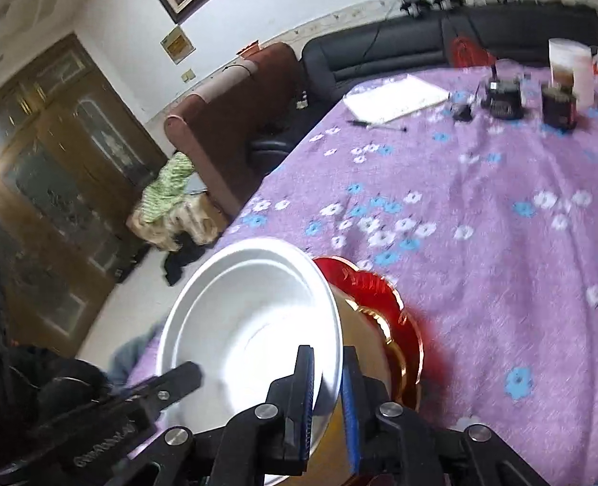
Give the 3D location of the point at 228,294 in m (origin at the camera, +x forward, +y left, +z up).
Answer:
(0.182, 0.045, -0.032)

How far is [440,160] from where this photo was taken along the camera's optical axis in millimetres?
333

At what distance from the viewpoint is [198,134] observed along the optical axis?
122.2 cm

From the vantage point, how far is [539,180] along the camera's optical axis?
0.237 m

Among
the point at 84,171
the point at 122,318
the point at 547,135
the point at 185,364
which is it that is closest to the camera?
the point at 185,364

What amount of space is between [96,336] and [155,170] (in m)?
1.922

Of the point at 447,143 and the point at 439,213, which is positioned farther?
the point at 447,143

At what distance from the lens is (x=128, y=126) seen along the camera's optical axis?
271.2 centimetres

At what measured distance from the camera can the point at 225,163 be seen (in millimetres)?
1369

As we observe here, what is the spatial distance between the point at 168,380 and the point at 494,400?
205 mm

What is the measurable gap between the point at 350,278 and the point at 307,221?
16.1 centimetres

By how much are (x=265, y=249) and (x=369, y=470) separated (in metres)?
0.115

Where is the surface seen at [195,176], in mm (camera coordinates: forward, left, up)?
(1751, 654, 430)

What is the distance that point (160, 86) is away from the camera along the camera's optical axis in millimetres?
2369

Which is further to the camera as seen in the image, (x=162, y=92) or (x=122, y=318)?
(x=162, y=92)

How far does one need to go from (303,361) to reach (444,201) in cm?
25.6

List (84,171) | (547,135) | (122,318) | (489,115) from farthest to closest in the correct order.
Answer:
(84,171), (122,318), (489,115), (547,135)

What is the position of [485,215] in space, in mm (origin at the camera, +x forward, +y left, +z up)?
(247, -182, 32)

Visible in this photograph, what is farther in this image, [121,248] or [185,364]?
[121,248]

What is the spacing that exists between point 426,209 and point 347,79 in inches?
55.22

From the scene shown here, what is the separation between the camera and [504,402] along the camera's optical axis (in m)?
0.136

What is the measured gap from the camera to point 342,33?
1.317 m

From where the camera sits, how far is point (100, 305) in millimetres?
2536
